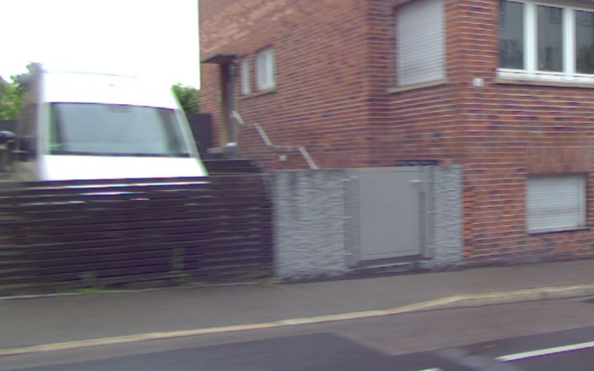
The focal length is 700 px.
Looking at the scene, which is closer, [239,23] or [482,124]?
[482,124]

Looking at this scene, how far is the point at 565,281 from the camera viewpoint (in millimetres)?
8646

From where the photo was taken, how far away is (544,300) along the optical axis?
8461mm

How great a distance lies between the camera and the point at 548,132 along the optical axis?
1064 cm

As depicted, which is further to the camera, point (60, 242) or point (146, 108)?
point (146, 108)

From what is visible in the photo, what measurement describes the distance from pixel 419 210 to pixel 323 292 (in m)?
1.89

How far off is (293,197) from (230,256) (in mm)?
1072

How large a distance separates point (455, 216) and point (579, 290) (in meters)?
2.06

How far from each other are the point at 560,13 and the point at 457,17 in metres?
2.32

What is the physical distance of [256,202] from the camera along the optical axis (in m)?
8.79

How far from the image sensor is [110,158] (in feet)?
28.7

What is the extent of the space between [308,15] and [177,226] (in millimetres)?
6422

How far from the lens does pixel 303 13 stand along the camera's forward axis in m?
13.7

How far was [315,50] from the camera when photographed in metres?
13.3

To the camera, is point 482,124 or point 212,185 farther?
point 482,124

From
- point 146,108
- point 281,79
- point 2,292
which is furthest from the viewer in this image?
point 281,79

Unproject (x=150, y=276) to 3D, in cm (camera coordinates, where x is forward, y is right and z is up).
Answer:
(833, -164, -100)

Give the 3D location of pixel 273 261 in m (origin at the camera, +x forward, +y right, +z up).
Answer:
(8.84, -0.28, -0.91)

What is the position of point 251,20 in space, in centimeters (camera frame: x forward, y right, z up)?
(1629, -100, 363)

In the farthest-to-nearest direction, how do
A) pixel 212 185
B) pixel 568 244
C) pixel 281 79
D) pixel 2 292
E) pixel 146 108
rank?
pixel 281 79 > pixel 568 244 > pixel 146 108 > pixel 212 185 > pixel 2 292

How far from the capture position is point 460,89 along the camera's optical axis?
998 cm

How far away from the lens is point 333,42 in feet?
41.2

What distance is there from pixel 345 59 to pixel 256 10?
458 cm
